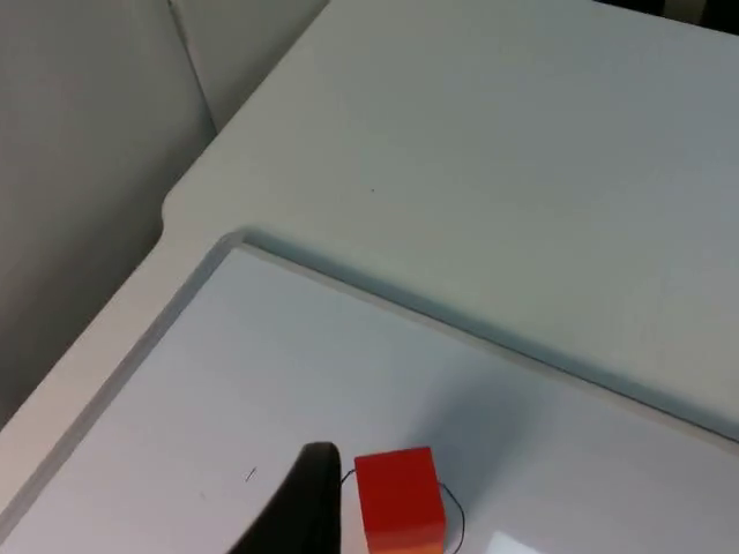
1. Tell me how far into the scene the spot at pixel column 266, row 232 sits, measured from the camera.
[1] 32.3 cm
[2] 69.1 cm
2
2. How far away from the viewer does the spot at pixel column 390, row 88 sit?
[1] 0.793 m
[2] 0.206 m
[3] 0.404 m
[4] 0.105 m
1
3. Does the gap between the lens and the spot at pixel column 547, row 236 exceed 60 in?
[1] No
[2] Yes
1
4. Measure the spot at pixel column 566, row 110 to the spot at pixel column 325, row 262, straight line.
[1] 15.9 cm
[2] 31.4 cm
2
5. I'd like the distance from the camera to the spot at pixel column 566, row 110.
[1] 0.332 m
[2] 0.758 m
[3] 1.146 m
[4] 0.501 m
2
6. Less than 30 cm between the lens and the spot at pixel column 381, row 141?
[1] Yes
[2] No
2
